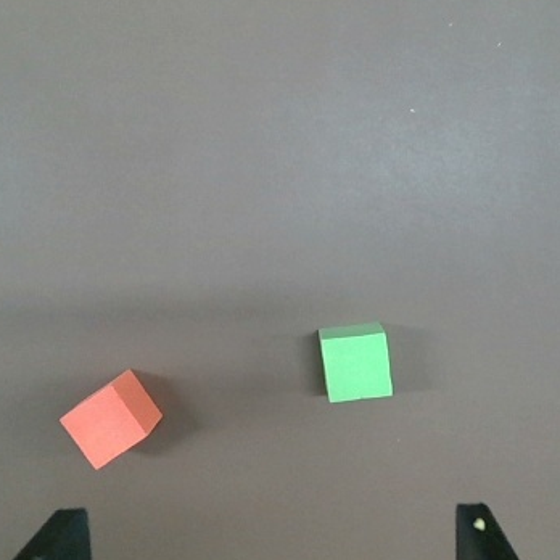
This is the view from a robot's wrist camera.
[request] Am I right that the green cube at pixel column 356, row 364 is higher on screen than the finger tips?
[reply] Yes.
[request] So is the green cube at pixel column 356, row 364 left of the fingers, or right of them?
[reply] The green cube at pixel column 356, row 364 is positioned to the gripper's right.
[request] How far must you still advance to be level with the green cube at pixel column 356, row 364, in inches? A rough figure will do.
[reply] Looking down the gripper's axis, the fingertips are behind the green cube at pixel column 356, row 364 by 16 inches.
